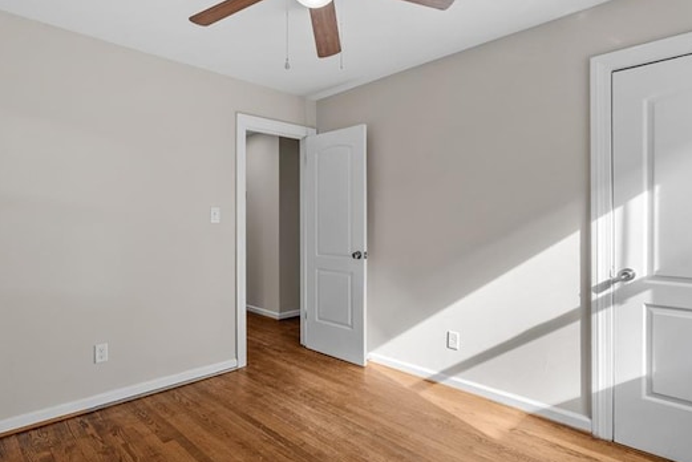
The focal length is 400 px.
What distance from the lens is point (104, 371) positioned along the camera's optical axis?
8.56 feet

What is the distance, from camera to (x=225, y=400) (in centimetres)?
272

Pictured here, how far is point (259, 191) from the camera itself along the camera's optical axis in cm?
528

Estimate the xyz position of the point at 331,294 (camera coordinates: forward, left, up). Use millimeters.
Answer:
(3681, 144, -575)

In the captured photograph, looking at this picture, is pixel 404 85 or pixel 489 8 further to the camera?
pixel 404 85

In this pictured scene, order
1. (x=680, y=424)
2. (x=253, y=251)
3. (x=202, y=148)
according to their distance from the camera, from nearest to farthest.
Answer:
(x=680, y=424)
(x=202, y=148)
(x=253, y=251)

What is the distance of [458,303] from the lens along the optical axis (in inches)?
118

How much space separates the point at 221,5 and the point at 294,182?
135 inches

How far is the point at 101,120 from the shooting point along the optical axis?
2.59 m

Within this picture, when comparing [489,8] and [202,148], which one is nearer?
[489,8]

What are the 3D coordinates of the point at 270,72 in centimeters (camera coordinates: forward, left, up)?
(325, 63, 130)

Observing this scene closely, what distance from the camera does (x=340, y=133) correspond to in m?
3.57

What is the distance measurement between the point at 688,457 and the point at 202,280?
3.10m

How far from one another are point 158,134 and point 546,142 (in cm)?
263

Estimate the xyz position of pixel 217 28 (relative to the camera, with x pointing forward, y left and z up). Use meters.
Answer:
(2.50, 0.82, 1.29)

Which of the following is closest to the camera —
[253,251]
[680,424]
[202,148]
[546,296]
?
[680,424]

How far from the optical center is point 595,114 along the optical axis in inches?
94.4

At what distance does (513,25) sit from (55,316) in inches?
134

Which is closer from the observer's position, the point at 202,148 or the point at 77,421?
the point at 77,421

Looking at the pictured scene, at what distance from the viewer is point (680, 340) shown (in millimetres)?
2176

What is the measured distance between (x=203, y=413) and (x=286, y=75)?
2634 millimetres

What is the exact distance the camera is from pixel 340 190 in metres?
3.59

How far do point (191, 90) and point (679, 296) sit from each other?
334 centimetres
